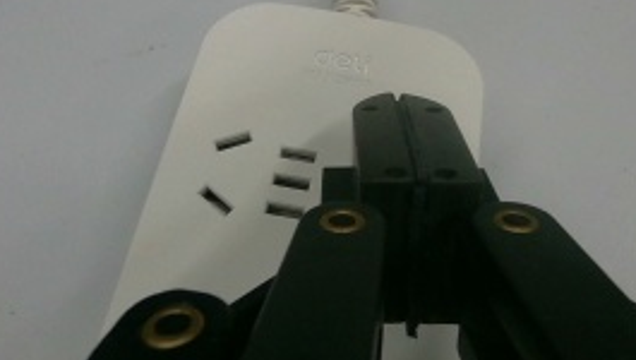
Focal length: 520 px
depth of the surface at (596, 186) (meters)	0.14
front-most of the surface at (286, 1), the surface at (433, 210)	surface at (433, 210)
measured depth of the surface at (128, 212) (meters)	0.14
